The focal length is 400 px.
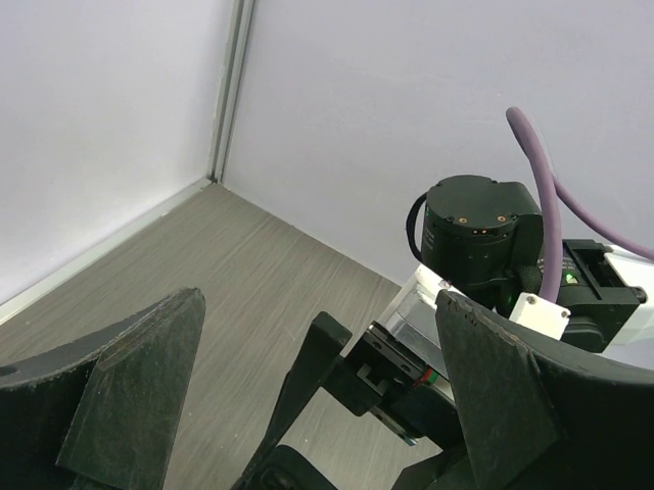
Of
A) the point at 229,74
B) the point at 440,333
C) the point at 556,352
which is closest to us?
the point at 556,352

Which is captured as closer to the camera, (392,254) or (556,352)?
(556,352)

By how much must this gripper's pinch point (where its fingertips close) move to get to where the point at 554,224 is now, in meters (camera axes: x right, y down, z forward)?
(0.117, -0.030, 0.050)

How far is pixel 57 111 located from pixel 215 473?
47.0 cm

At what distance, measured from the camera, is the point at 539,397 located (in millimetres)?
79

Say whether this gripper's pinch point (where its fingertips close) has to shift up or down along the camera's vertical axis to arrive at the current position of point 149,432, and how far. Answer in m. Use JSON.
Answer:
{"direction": "down", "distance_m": 0.030}

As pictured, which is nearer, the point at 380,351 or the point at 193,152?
the point at 380,351

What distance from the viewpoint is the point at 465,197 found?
0.247 meters

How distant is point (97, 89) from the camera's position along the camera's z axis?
51.9 cm

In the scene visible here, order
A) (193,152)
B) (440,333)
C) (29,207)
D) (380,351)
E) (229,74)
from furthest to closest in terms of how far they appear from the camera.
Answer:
(193,152) > (229,74) > (29,207) > (380,351) > (440,333)

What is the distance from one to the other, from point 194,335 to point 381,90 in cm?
63.6

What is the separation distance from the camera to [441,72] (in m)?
0.635

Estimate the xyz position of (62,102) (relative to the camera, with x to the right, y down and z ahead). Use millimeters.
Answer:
(-322, -176, 482)

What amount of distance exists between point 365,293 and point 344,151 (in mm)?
273

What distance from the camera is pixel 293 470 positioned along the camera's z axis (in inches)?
9.55

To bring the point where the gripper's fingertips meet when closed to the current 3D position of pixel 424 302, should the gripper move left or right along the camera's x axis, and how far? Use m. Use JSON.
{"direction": "right", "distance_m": 0.045}

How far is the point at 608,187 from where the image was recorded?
2.046 ft

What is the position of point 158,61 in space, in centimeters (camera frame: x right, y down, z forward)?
(-25.2, -27.7, 59.3)

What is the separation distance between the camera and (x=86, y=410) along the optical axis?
0.247 ft

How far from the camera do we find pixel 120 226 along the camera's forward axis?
0.689 meters

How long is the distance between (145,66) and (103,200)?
21.6 centimetres

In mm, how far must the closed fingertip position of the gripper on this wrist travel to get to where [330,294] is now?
585

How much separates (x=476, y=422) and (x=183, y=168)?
790mm

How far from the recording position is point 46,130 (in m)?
0.480

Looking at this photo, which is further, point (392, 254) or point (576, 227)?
point (392, 254)

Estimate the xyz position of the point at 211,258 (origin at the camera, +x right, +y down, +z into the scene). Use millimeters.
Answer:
(-203, 20, 698)

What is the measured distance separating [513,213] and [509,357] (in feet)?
0.532
